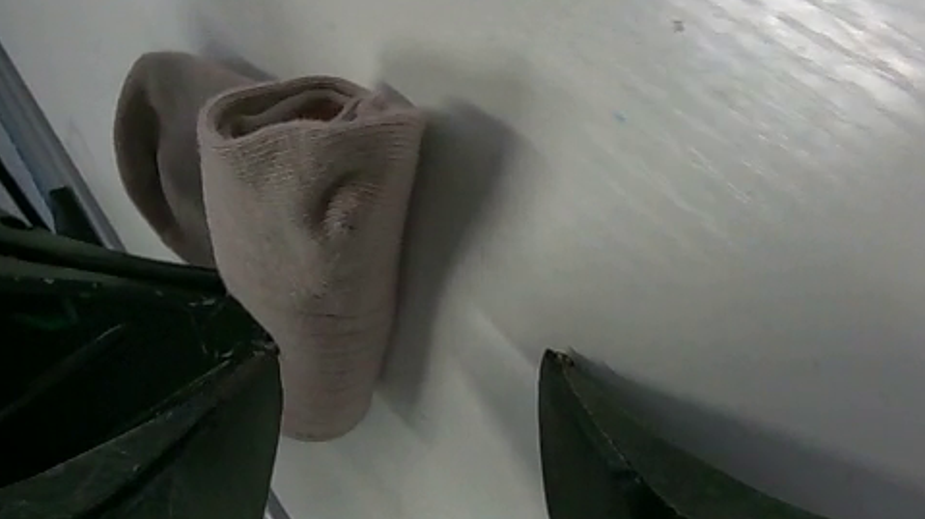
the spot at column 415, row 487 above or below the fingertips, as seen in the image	below
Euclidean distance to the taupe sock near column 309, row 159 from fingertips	4.5 cm
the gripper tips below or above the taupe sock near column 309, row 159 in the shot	below
